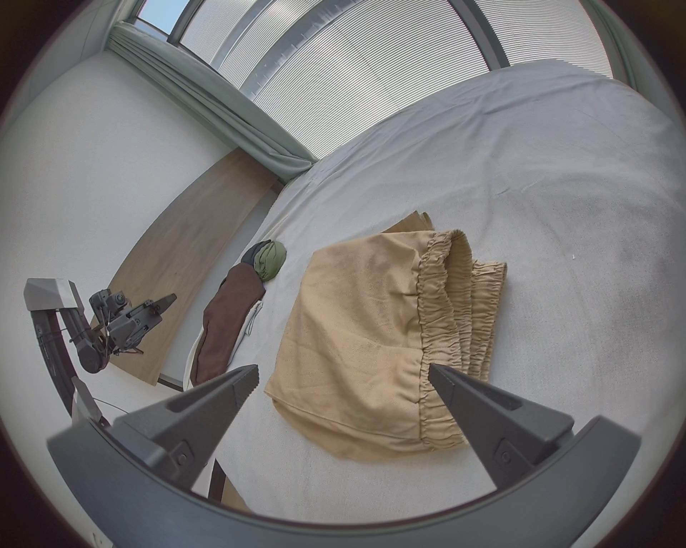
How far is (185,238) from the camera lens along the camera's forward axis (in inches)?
30.13

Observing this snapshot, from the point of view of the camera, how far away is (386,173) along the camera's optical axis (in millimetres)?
381

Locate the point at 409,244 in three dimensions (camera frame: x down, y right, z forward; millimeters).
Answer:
(-32, 71, 187)

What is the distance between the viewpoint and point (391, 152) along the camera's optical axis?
44.0cm

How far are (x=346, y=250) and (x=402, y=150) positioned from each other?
0.36 meters

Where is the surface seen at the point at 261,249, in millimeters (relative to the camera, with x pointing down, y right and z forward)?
(-76, -242, 530)

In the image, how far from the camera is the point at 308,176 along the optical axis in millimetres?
980

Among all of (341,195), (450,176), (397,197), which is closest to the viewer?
(450,176)

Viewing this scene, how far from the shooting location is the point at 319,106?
2.880ft

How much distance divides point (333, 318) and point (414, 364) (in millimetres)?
97

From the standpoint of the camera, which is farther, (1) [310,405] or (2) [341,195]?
(2) [341,195]

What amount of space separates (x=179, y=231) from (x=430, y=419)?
1.15 meters

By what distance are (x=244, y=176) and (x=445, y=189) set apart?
4.251 feet

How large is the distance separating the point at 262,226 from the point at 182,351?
2.429 ft

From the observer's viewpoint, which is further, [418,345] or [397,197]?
[397,197]

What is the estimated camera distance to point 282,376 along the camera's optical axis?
0.617ft

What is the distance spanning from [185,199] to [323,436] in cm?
120.2

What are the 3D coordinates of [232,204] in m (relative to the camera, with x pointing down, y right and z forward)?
(-0.432, -0.674, 0.995)

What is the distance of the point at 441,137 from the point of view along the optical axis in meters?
0.33

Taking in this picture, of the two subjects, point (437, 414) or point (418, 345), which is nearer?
point (437, 414)

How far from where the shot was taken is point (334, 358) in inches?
5.81

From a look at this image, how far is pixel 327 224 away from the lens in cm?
42.1

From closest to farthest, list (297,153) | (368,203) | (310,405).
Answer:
(310,405)
(368,203)
(297,153)
